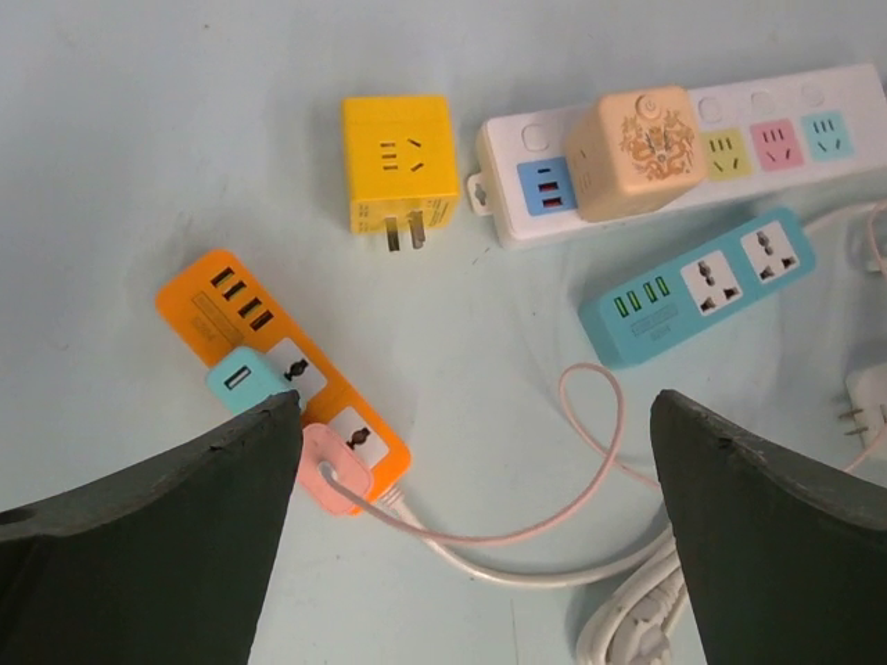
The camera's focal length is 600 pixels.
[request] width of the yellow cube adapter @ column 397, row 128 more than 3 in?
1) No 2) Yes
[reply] 1
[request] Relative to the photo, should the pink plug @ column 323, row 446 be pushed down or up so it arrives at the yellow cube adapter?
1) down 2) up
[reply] 2
